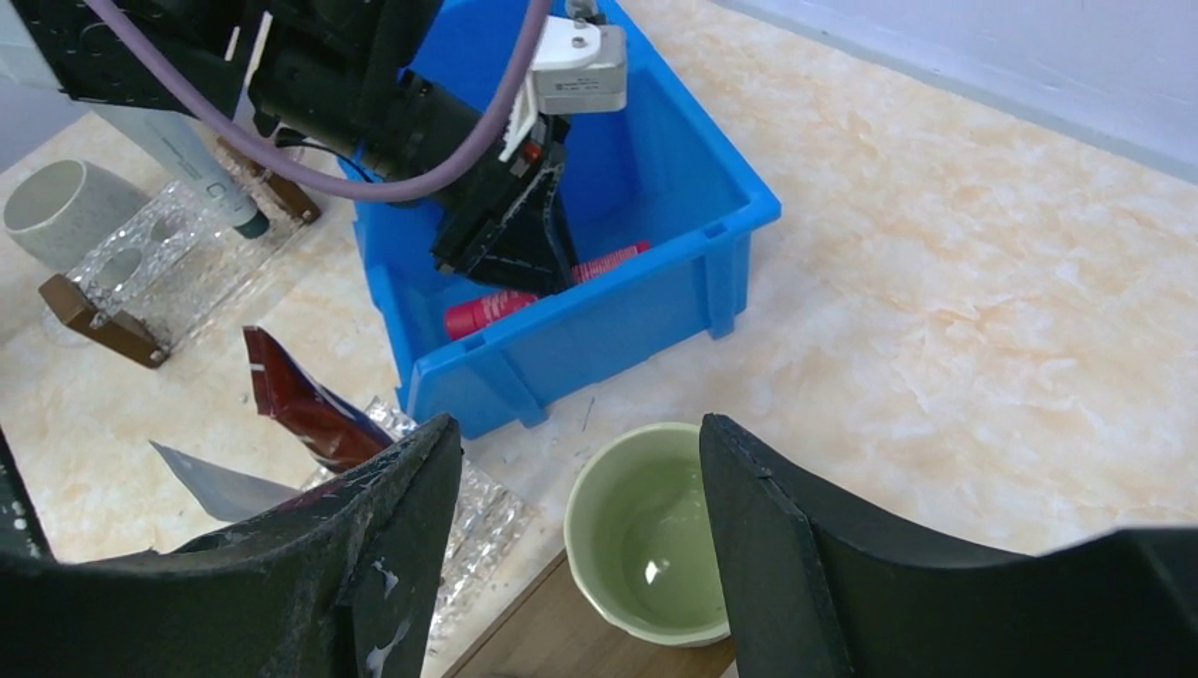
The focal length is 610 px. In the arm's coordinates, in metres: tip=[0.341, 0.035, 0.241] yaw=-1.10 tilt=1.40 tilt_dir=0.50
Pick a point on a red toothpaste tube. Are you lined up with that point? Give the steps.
Red toothpaste tube: at (459, 314)
Where the gripper would land if it went straight down: (659, 576)
Gap right in the image ≈ -0.124 m
Gap up in the image ≈ 0.168 m
Image right, in the arm's axes = (cos(yaw), sin(yaw)) = (cos(-1.10), sin(-1.10)) = (0.454, -0.891)
Image up, in the arm's axes = (-sin(yaw), cos(yaw)) = (0.891, 0.454)
Move = gap right · image right + gap up · image up = -0.124 · (0.454, -0.891) + 0.168 · (0.891, 0.454) = (0.093, 0.187) m
Target = tip + move = (0.341, 0.035) + (0.093, 0.187) = (0.434, 0.222) m
Length of the move = √(0.093² + 0.187²) = 0.209 m
Lined up (within 0.02 m)? 0.209 ≥ 0.02, so no
